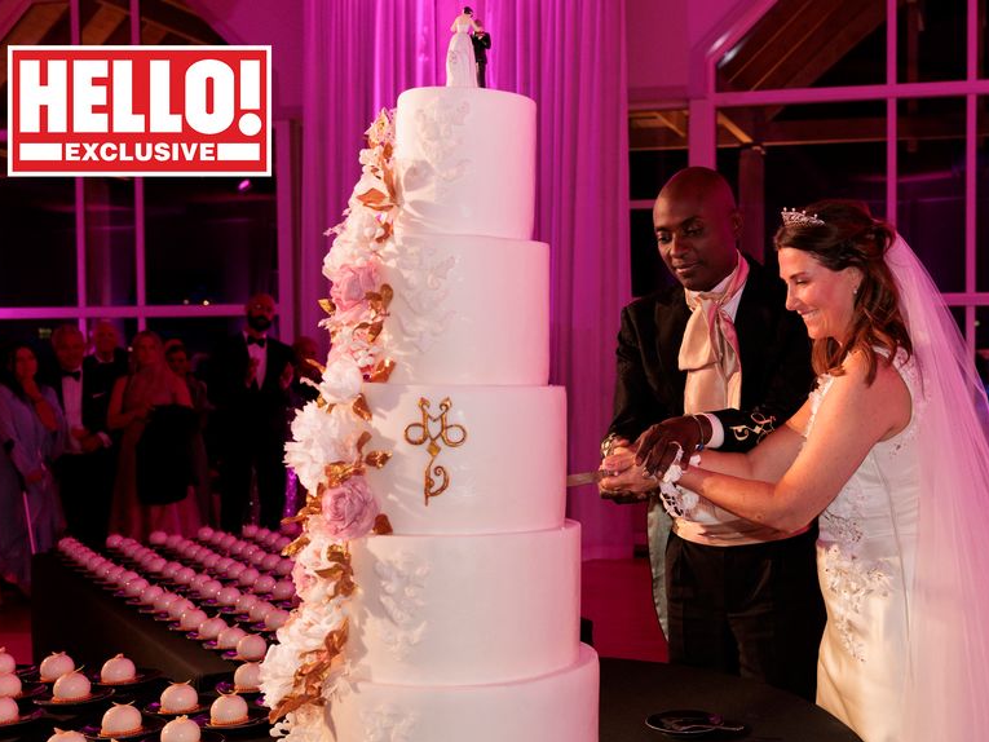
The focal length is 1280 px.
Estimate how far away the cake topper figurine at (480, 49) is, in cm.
178.2
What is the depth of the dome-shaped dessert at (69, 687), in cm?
221.9
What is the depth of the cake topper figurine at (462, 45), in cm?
169.0
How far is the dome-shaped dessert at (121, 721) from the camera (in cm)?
201.4
